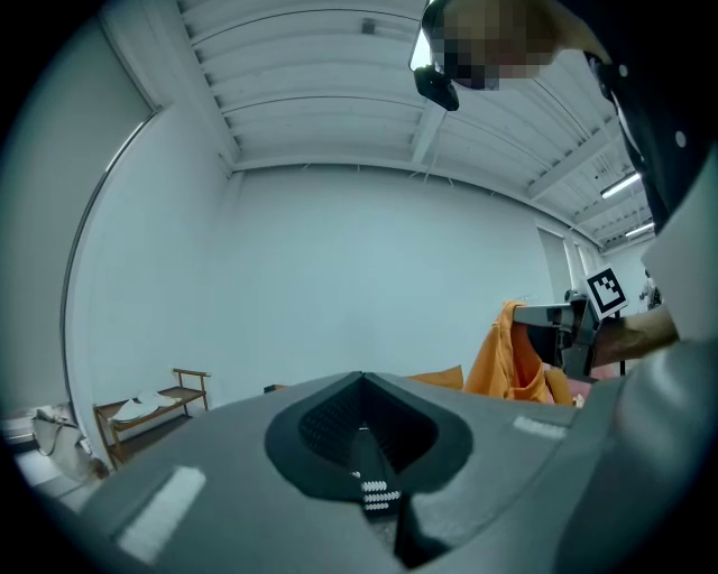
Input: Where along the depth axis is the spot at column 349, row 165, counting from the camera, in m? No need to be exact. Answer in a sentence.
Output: The z-distance from the camera to the spot at column 349, row 165 is 1.53 m.
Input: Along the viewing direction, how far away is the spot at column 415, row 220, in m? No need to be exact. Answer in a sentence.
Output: The camera sees the spot at column 415, row 220 at a depth of 1.47 m.
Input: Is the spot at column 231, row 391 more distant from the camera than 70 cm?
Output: Yes.
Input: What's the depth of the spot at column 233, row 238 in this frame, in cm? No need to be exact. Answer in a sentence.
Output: The distance between the lens and the spot at column 233, row 238 is 129 cm.
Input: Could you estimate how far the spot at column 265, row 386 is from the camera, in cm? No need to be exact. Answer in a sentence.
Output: Seen from the camera, the spot at column 265, row 386 lies at a depth of 111 cm.
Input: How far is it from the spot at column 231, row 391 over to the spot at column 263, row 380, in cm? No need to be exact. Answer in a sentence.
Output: The distance separating the spot at column 231, row 391 and the spot at column 263, row 380 is roughly 33 cm.
